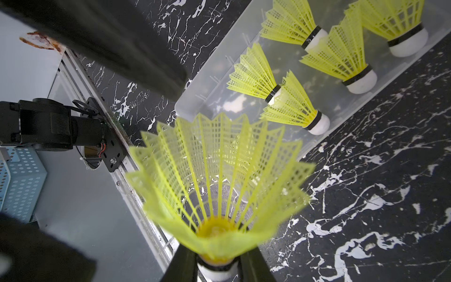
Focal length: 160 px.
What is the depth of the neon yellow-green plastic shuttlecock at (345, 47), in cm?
16.8
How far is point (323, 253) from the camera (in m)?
0.211
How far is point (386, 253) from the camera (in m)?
0.185
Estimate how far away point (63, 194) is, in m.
0.498
